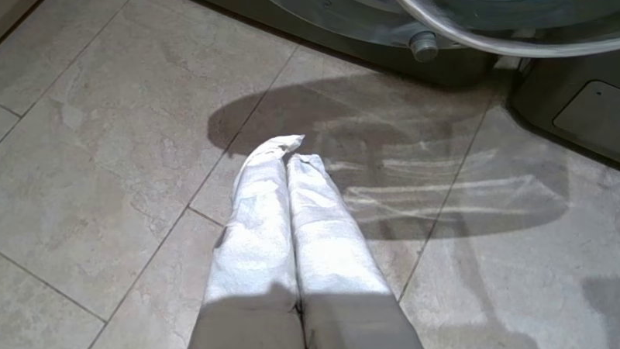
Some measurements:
Query: Tell me the distance from the viewpoint to point (446, 228).
Result: 77.1cm.
Query: Tell me the distance from the viewpoint to point (39, 0).
Result: 90.2cm.
Query: Tell me the distance from the viewpoint to point (77, 138).
Result: 78.1cm.
Query: Tell me the distance from the viewpoint to point (497, 222).
Result: 78.2cm.
Query: Tell me the distance from the viewpoint to point (29, 55).
Result: 84.6cm.
Query: Tell me the distance from the viewpoint to point (594, 148).
Result: 82.1cm.
Query: Estimate how far from the lens point (168, 24) is.
Result: 90.2cm.
Query: Distance from point (39, 0) to point (77, 138)?
Result: 32.2cm.
